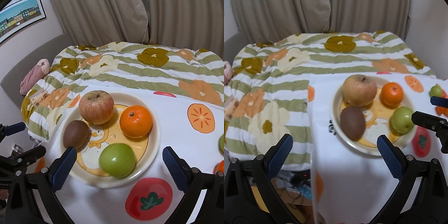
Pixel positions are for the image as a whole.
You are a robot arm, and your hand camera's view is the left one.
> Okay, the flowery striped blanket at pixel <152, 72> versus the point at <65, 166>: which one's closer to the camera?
point at <65, 166>
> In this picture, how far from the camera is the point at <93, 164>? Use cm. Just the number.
17.7
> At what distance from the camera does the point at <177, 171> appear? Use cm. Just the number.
6.7
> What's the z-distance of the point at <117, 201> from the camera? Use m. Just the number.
0.130
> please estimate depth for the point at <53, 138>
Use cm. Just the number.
23.7
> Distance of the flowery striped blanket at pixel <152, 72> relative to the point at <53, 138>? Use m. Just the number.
0.642
